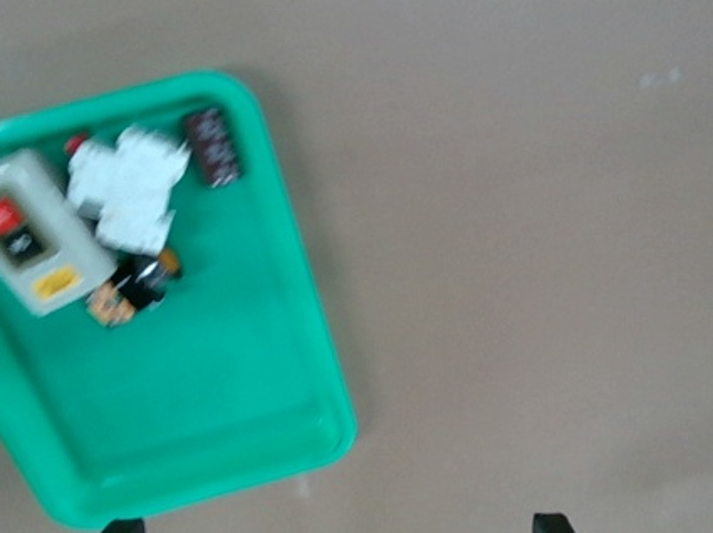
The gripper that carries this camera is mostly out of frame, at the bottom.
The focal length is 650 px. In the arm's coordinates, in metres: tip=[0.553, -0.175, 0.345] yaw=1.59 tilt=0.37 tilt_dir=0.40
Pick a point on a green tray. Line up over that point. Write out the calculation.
Green tray: at (213, 396)
Going straight down, the gripper lands at: (301, 172)
Error right in the picture ≈ -0.087 m
Error up in the picture ≈ -0.184 m
Picture right, in the arm's axes = (cos(yaw), sin(yaw)) = (cos(1.59), sin(1.59)) = (-0.019, 1.000)
Picture up, in the arm's axes = (-sin(yaw), cos(yaw)) = (-1.000, -0.019)
Move = error right × picture right + error up × picture up = -0.087 × (-0.019, 1.000) + (-0.184) × (-1.000, -0.019) = (0.186, -0.084) m
New position = tip + move = (0.553, -0.175) + (0.186, -0.084) = (0.739, -0.259) m
Distance to move = √(0.186² + (-0.084)²) = 0.204 m
Lined up already (within 0.02 m)? 0.204 ≥ 0.02, so no
